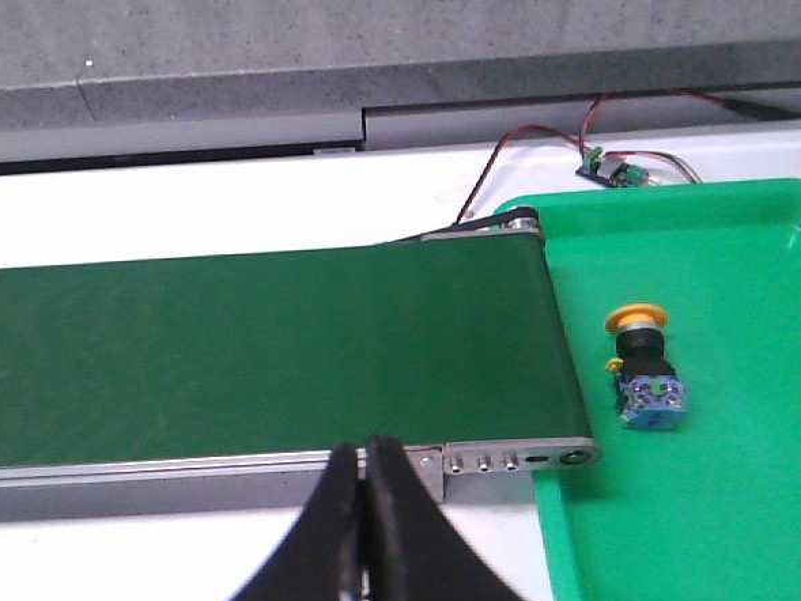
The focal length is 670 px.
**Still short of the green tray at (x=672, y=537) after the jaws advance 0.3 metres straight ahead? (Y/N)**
N

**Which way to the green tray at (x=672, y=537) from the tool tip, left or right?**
right

